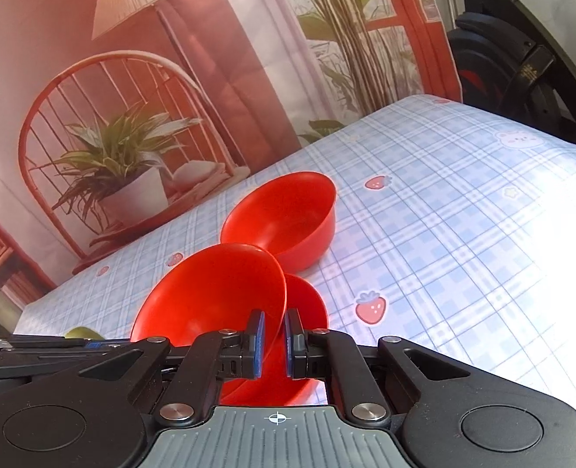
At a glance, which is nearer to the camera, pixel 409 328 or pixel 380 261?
pixel 409 328

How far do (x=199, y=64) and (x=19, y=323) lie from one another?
25.91 inches

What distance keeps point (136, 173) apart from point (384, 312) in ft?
1.702

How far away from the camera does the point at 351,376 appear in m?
0.070

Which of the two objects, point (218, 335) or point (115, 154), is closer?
point (218, 335)

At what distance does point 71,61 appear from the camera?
0.412m

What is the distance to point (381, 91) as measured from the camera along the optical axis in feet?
1.928

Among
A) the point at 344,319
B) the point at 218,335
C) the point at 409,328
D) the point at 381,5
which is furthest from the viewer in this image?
the point at 381,5

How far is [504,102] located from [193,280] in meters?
0.725

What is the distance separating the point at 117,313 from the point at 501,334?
42.6 cm

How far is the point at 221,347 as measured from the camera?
9.0 cm

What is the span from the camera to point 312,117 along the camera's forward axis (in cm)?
59.8

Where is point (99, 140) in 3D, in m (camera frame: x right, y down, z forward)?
(-0.344, -0.173, 0.511)

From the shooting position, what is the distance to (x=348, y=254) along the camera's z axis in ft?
0.966

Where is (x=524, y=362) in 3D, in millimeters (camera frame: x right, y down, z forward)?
(153, 81, 156)

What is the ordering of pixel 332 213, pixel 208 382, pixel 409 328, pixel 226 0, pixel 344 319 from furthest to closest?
1. pixel 226 0
2. pixel 332 213
3. pixel 344 319
4. pixel 409 328
5. pixel 208 382

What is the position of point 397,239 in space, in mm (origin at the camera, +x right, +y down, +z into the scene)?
(98, 5, 282)

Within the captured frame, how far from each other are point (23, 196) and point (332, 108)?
2.174 ft

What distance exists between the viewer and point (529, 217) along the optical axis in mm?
228

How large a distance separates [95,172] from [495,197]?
2.077 feet

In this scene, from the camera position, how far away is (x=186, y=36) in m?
0.455

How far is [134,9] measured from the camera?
1.309 ft

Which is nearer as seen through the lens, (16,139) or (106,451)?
(106,451)
